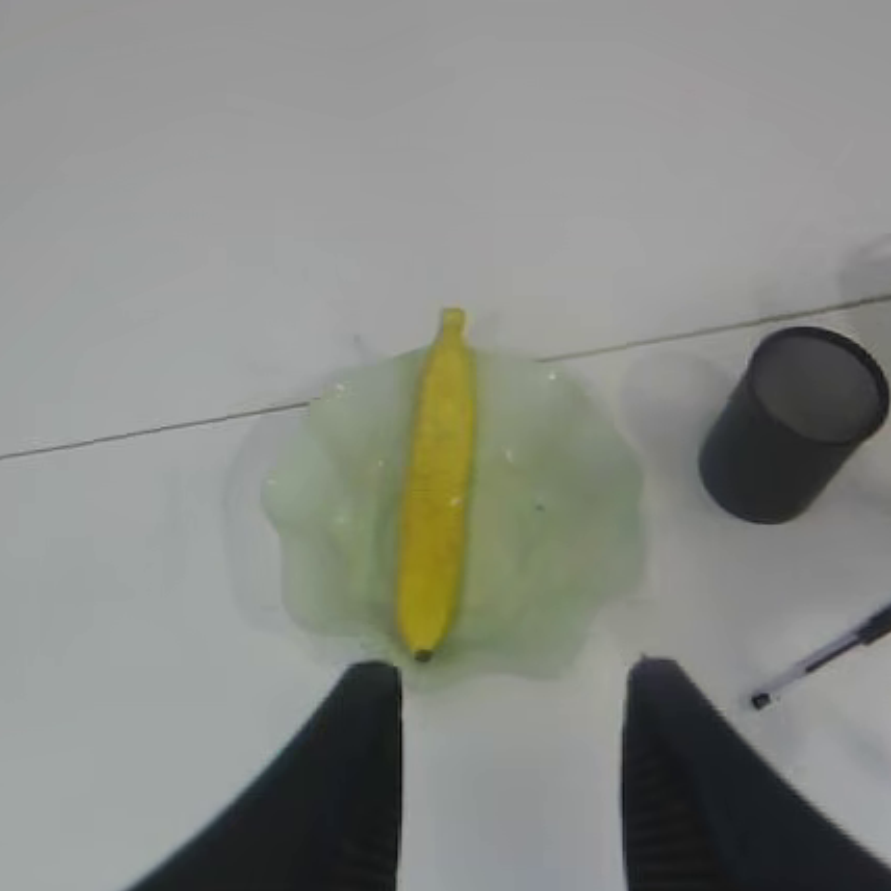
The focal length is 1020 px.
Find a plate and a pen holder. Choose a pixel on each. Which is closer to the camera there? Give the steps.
Plate: pixel (567, 490), depth ~ 62.5 cm
Pen holder: pixel (790, 427), depth ~ 56.0 cm
Compare the depths: 56.0 < 62.5
Answer: pen holder
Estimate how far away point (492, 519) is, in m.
0.624
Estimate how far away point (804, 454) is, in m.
0.577
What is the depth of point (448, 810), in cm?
54.0
